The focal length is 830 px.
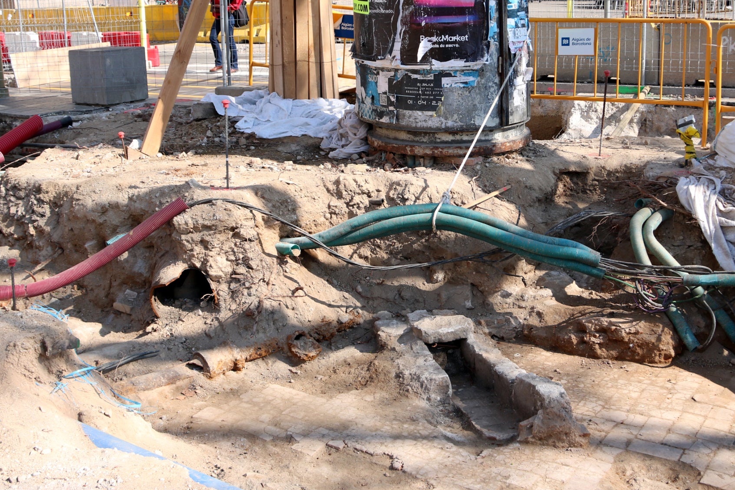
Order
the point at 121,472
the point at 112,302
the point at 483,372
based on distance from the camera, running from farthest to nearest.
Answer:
the point at 112,302, the point at 483,372, the point at 121,472

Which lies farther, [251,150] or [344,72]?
[344,72]

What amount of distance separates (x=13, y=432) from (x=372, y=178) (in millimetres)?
3770

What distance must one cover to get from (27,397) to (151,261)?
2.56m

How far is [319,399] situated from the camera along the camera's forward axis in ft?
17.3

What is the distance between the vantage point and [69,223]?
6.99 metres

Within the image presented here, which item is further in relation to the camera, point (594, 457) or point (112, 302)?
point (112, 302)

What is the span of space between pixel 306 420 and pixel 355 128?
3.62m

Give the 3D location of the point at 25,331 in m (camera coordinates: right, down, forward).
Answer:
(-1.79, 0.45, 4.41)

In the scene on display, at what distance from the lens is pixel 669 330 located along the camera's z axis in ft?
19.4

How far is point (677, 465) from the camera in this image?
4.61 m

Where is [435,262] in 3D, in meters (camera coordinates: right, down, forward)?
(0.53, 0.14, 6.48)

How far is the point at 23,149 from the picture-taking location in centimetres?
901

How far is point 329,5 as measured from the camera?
908 cm

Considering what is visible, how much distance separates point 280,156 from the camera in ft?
26.5

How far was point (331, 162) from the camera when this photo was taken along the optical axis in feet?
25.2

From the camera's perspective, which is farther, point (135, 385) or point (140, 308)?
point (140, 308)

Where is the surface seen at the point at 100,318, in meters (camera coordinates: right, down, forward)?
(-2.07, 0.57, 6.52)

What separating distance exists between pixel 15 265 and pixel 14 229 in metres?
0.39

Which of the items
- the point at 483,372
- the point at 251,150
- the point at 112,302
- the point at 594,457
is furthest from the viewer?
the point at 251,150

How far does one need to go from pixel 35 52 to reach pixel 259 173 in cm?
731

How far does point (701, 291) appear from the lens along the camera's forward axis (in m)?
5.92

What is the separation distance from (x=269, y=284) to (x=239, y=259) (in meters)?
0.30
